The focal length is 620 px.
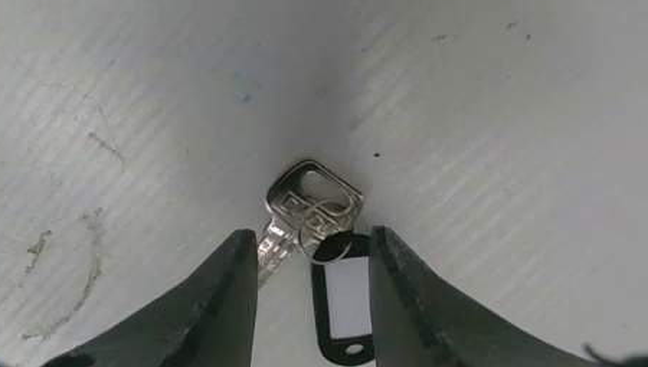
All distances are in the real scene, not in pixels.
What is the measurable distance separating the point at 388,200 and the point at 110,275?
79 millimetres

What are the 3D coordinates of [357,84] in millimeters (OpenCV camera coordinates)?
(8, -25, 155)

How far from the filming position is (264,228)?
0.17 metres

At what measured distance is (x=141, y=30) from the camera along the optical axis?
0.469ft

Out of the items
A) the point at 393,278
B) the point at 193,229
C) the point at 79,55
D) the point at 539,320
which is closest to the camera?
the point at 393,278

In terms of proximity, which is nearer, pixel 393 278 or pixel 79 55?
pixel 393 278

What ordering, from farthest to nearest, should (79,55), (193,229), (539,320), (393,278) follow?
(539,320) > (193,229) > (79,55) > (393,278)

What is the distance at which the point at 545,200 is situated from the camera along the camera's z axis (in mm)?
178

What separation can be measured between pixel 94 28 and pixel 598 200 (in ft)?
0.47

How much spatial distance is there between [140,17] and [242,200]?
0.175 ft

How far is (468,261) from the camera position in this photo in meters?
0.18

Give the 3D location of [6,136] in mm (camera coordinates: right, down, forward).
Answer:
(-78, -12, 150)

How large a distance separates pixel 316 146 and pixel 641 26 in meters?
0.09

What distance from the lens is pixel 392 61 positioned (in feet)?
0.51

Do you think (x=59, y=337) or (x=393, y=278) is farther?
(x=59, y=337)

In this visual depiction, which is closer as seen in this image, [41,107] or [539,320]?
[41,107]

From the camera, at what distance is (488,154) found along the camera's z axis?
0.17m

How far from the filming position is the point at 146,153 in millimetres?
157

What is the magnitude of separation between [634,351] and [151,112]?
6.81 inches

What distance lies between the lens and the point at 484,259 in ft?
0.60

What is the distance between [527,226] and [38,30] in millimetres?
139

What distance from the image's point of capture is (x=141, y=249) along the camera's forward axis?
0.17 metres

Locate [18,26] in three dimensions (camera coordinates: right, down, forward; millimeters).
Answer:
(-70, -36, 139)
